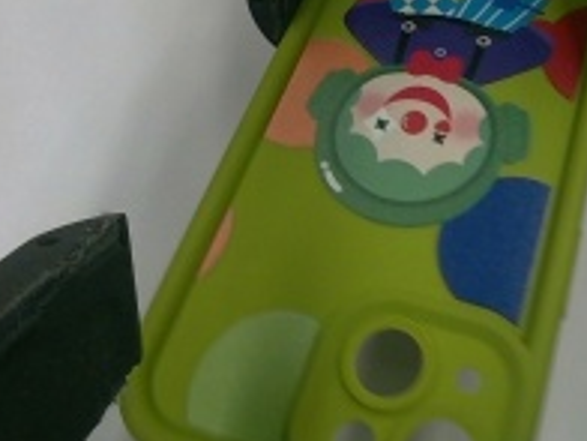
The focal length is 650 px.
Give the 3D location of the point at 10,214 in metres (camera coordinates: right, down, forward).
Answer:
(-0.092, -0.002, 0.230)

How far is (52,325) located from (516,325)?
0.251ft

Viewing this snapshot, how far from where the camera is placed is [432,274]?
12.0cm

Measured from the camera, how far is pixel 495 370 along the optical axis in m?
0.110

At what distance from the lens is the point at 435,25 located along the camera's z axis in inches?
5.75

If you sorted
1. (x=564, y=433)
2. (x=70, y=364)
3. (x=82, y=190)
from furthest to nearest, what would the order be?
(x=82, y=190), (x=564, y=433), (x=70, y=364)

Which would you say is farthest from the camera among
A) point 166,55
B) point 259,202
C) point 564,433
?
point 166,55

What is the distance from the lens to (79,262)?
0.078m

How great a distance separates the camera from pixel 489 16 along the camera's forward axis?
0.144 meters

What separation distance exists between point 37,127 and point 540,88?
0.182m

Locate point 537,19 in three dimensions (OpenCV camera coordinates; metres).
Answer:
(0.056, -0.046, 0.141)

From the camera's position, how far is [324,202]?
132mm

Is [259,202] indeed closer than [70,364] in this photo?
No

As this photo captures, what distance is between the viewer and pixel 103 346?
0.082 metres

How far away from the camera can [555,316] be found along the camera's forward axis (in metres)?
0.113

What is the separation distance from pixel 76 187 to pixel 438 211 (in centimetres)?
14.6

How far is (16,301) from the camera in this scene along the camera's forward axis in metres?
0.069

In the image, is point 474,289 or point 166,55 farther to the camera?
point 166,55

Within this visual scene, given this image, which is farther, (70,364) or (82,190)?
(82,190)

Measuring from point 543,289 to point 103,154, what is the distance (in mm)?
167

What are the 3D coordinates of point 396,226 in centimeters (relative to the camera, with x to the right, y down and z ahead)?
(2.1, 0.1, 12.6)

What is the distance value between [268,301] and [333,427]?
1.05 inches

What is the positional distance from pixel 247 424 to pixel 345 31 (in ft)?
0.292
